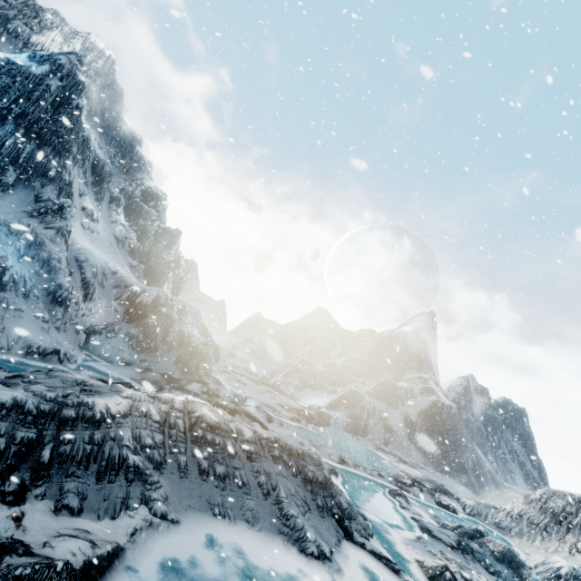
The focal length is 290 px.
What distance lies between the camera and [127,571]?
455 cm

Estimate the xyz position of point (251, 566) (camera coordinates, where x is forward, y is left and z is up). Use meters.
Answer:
(6.13, 0.81, -5.81)

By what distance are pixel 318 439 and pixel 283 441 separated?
16389mm

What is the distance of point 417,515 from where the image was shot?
597 inches

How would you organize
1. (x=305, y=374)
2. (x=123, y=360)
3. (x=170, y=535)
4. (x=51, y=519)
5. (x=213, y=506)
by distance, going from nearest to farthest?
(x=51, y=519)
(x=170, y=535)
(x=213, y=506)
(x=123, y=360)
(x=305, y=374)

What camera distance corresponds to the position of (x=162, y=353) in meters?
19.7

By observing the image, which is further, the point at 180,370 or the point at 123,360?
the point at 180,370

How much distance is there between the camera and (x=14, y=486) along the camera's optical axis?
15.1ft

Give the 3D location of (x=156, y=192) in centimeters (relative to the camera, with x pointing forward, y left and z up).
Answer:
(3947, 1819, 1326)

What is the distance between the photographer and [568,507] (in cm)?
2117

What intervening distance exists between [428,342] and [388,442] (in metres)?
38.0

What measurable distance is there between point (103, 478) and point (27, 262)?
13.0m

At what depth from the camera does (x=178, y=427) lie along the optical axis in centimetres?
834

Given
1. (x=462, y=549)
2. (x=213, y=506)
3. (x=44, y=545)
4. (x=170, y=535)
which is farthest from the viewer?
(x=462, y=549)

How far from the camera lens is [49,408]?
577cm

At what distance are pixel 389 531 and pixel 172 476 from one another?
9496mm

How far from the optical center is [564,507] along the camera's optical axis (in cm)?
2123

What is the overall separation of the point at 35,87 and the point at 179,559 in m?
30.0

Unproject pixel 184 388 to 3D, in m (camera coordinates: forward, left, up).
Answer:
(15.91, 5.79, -5.34)

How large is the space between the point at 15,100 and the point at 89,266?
13064mm

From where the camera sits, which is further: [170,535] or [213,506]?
[213,506]

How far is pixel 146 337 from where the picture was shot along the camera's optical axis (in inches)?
756
